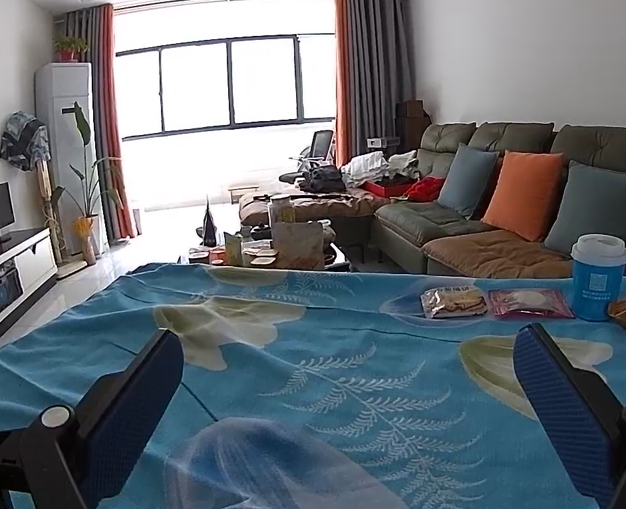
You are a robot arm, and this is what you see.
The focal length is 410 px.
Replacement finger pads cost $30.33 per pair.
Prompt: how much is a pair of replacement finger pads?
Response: $30.33 per pair

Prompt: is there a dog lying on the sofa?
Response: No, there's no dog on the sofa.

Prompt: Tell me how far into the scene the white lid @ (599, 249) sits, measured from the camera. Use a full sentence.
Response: Measured from the camera, the white lid @ (599, 249) is 1.0 ft away.

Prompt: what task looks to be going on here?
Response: It's not clear yet, but it may be about to pick up one of the items on the cloth-covered surface.

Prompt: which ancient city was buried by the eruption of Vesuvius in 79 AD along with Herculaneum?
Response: Pompeii was buried in that eruption.

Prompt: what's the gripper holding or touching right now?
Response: It isn't holding anything; the jaws are open and empty.

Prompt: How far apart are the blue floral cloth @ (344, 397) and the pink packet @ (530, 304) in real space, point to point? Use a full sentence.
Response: Going straight from the blue floral cloth @ (344, 397) to the pink packet @ (530, 304) covers 0.7 ft.

